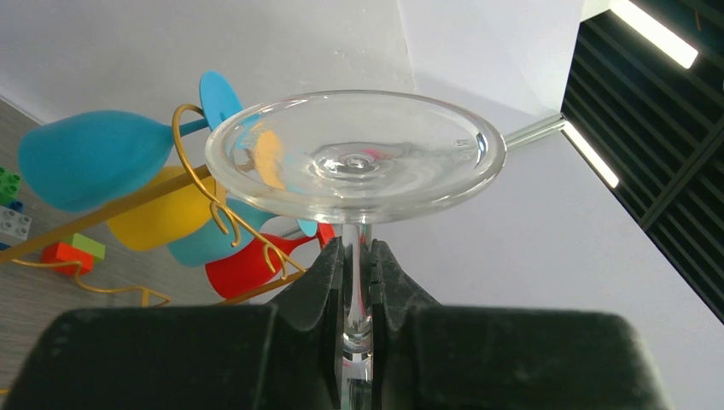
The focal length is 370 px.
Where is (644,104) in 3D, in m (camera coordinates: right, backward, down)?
(2.178, -2.813, -0.783)

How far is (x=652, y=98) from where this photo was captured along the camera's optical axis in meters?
2.75

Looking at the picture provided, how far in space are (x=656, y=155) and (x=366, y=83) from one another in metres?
3.00

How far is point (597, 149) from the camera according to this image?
3.23 m

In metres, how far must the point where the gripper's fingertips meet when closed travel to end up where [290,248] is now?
0.38

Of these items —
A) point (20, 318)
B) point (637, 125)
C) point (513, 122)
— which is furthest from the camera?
point (637, 125)

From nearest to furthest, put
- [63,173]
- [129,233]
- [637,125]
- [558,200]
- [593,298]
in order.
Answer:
[63,173] → [129,233] → [593,298] → [558,200] → [637,125]

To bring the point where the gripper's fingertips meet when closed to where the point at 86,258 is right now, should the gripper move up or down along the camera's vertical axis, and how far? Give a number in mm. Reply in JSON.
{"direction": "down", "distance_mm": 54}

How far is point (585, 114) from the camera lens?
3246 mm

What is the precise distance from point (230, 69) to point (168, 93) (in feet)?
0.36

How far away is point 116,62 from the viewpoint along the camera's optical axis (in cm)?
54.4

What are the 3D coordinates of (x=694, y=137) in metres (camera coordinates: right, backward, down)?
(2.284, -2.504, -0.468)

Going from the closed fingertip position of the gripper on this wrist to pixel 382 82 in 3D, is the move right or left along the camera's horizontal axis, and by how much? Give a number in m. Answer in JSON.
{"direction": "right", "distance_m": 0.044}

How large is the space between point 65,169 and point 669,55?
3.52 meters

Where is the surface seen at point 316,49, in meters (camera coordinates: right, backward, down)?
(-0.078, -0.626, -0.268)

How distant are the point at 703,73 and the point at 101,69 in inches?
131.51

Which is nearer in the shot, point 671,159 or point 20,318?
point 20,318

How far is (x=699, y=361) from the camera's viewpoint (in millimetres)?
671

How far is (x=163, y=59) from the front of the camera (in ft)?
1.84

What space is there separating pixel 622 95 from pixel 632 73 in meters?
0.17

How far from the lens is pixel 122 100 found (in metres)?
0.59

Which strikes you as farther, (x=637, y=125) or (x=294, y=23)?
(x=637, y=125)

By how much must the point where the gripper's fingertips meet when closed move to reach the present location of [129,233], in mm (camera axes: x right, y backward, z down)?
(-230, -217, 9)

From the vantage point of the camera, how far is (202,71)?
59.6cm

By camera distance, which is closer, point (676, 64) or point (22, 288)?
point (22, 288)

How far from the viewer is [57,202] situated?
0.31 metres

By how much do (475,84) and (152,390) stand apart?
0.87 meters
